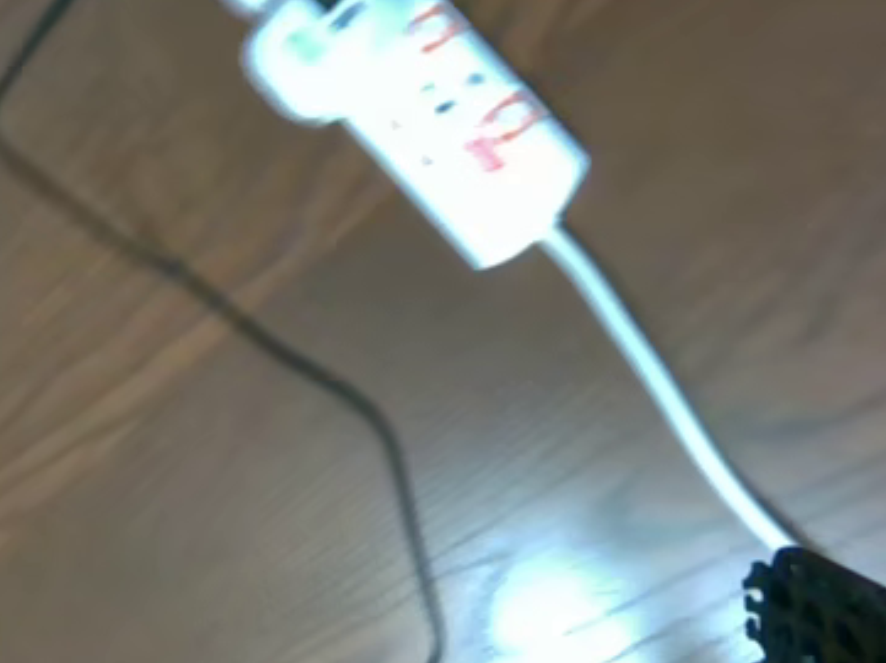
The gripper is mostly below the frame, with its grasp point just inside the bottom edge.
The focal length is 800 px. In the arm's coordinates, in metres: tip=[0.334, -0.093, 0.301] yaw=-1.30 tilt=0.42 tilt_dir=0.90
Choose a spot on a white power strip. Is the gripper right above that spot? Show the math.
White power strip: at (376, 65)
Going straight down, the gripper lands at: (492, 362)
Gap right in the picture ≈ -0.051 m
Gap up in the picture ≈ 0.135 m
Picture right, in the arm's axes = (cos(yaw), sin(yaw)) = (cos(-1.30), sin(-1.30)) = (0.267, -0.964)
Picture up, in the arm's axes = (-sin(yaw), cos(yaw)) = (0.964, 0.267)
Move = gap right × picture right + gap up × picture up = -0.051 × (0.267, -0.964) + 0.135 × (0.964, 0.267) = (0.117, 0.085) m
Target = tip + move = (0.334, -0.093) + (0.117, 0.085) = (0.451, -0.008) m
Distance to move = √(0.117² + 0.085²) = 0.145 m
Lined up (within 0.02 m)? 0.145 ≥ 0.02, so no
